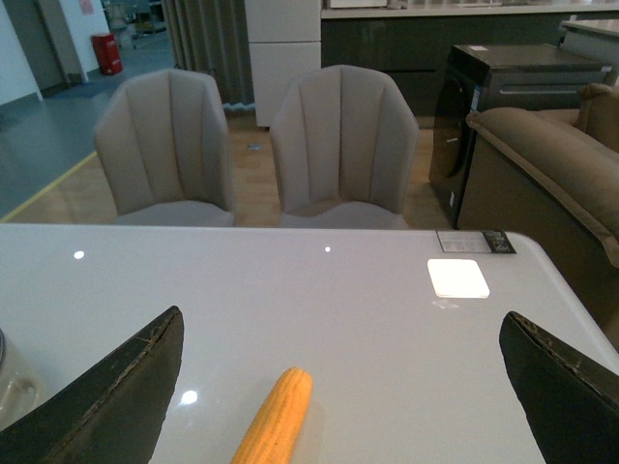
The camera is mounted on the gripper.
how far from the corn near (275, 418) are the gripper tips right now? Approx. 33.1 cm.
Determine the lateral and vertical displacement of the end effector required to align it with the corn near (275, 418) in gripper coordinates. Left by 4.3 cm, down by 28.2 cm.
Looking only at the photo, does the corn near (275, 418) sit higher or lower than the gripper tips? Lower.
